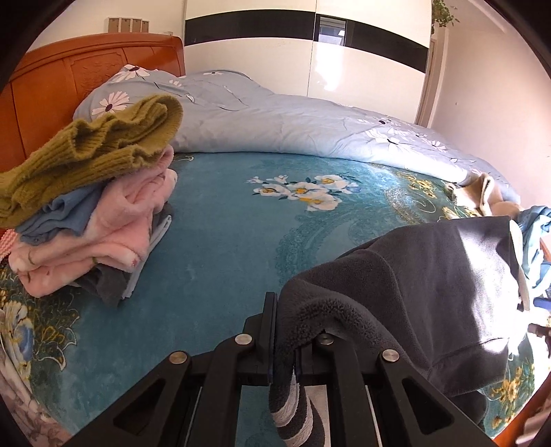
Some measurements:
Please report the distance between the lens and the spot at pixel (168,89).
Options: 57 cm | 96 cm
57 cm
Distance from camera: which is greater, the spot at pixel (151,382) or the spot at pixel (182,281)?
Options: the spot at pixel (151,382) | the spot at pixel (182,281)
the spot at pixel (182,281)
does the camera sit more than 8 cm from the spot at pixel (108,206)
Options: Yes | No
Yes
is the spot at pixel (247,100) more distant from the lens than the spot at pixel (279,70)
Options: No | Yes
No
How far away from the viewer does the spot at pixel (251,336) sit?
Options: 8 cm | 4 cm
8 cm
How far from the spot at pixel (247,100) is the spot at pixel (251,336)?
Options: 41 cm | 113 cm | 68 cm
113 cm
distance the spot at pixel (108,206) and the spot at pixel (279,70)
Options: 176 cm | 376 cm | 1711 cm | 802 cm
176 cm
